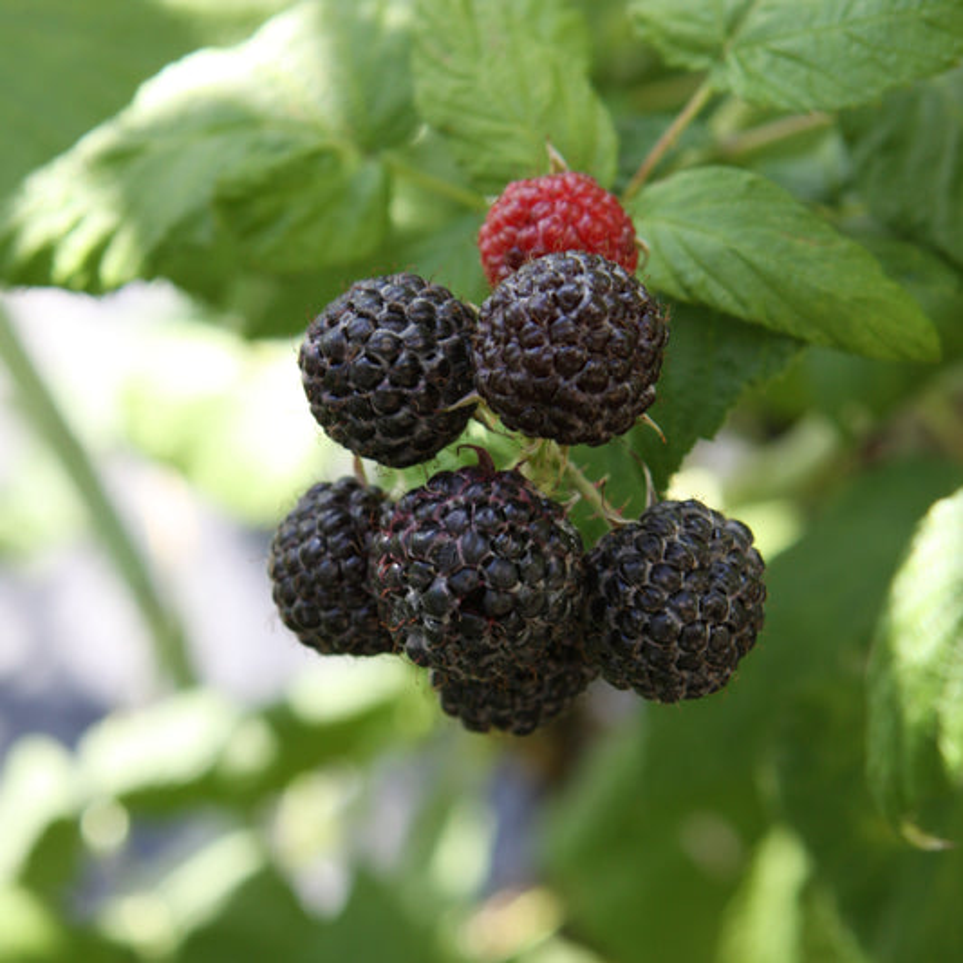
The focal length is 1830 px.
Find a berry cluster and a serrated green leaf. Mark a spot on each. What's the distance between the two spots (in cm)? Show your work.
Berry cluster: pixel (492, 521), depth: about 12.5 cm
Serrated green leaf: pixel (776, 264), depth: about 13.6 cm
Gap in the image plane: about 2.8 cm
Depth gap = 13.6 - 12.5 = 1.1 cm
Straight-line distance = sqrt(gap in the image plane^2 + depth gap^2) = sqrt(2.8^2 + 1.1^2) = 3.0 cm
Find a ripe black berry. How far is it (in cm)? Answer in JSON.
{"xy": [479, 575], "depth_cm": 12.5}
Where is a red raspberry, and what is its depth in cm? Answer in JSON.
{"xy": [555, 224], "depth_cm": 13.4}
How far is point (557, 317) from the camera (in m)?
0.123
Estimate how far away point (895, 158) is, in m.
0.155
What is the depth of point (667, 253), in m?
0.138
